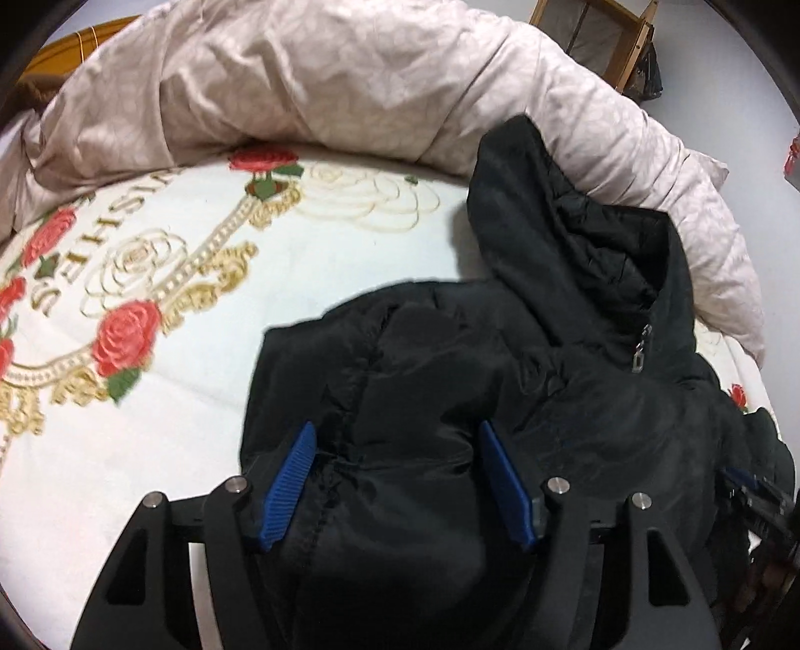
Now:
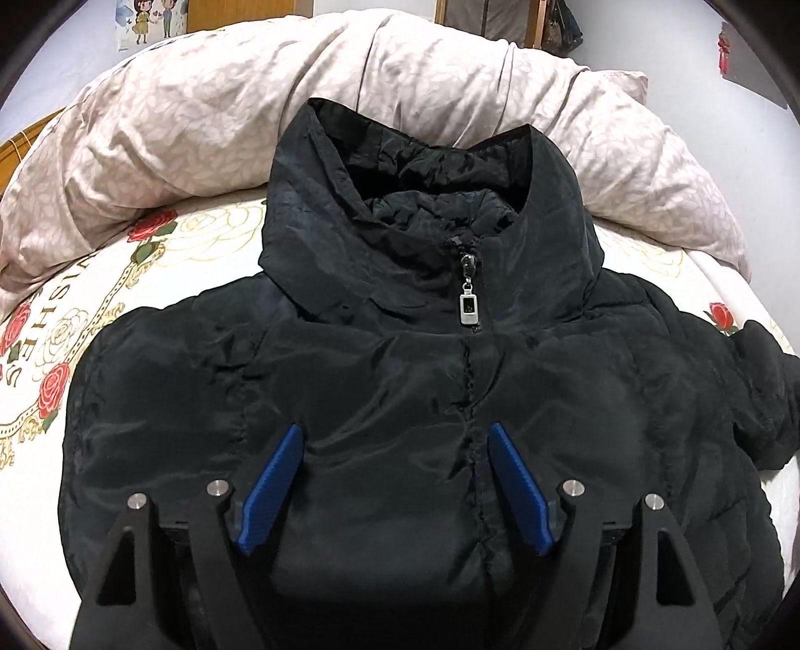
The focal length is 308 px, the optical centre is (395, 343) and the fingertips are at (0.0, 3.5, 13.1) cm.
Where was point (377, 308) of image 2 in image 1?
[604, 351]
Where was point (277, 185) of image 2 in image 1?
[491, 190]
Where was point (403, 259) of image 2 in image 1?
[607, 311]
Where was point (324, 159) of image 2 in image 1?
[545, 187]
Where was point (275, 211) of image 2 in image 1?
[497, 216]
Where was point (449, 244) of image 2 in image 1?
[638, 312]
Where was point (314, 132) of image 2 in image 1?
[535, 154]
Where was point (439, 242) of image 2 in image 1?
[632, 308]
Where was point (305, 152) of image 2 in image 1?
[517, 168]
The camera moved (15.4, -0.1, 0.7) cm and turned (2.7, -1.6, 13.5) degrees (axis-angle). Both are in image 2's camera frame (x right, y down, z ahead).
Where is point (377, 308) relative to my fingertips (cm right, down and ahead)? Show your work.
In image 1: (604, 351)
Lens distortion: too large to triangulate
Estimated depth: about 16.7 cm
Right of the camera = (x - centre x) * depth / focal length = (377 - 395) * 16.7 / 308 = -1.0 cm
Down from the camera = (y - centre y) * depth / focal length = (308 - 343) * 16.7 / 308 = -1.9 cm
Offset = (right, down, depth) - fingertips = (-1.0, -1.9, 16.7) - (0.0, 3.5, 13.1) = (-1.0, -5.4, 3.6) cm
Between the fingers? no
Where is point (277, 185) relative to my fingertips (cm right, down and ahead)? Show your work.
In image 1: (491, 190)
Lens distortion: too large to triangulate
Estimated depth: about 22.0 cm
Right of the camera: about -9.9 cm
Down from the camera: about -13.2 cm
Offset = (right, down, depth) - fingertips = (-9.9, -13.2, 22.0) - (0.0, 3.5, 13.1) = (-9.9, -16.7, 8.9) cm
Between the fingers? no
